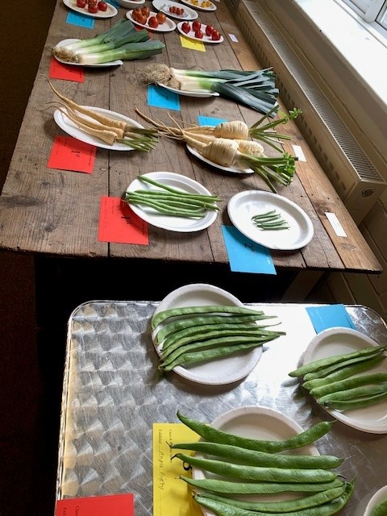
Q: Which is the more distant of the oval white plate at pixel (x=256, y=430) and the blue card at pixel (x=246, y=253)?
(A) the oval white plate (B) the blue card
A: (B)
Q: Please tell me whether the green bean at pixel (x=261, y=455) or the red card at pixel (x=121, y=223) is farther from the camera.
(A) the red card (B) the green bean
A: (A)
Q: How wide is the red card at pixel (x=121, y=223) from the gripper's point of view?
(A) 0.06 m (B) 0.09 m
A: (B)
Q: Could you tell me how long the bunch of leeks at pixel (x=221, y=84) is in the real world?
(A) 0.43 m (B) 0.29 m
A: (A)
Q: Could a parallel gripper set to 0.04 m close around the short green bean at pixel (x=258, y=471)?
(A) No (B) Yes
A: (B)
Q: What's the green bean at pixel (x=261, y=455)'s width?
(A) 0.01 m (B) 0.04 m (C) 0.02 m
A: (C)
Q: Which of these two is further from the camera: the bunch of leeks at pixel (x=221, y=84), the short green bean at pixel (x=258, y=471)?
(A) the bunch of leeks (B) the short green bean
A: (A)
Q: the oval white plate at pixel (x=256, y=430) how wide
(A) 0.11 m (B) 0.70 m (C) 0.38 m (D) 0.20 m
A: (D)
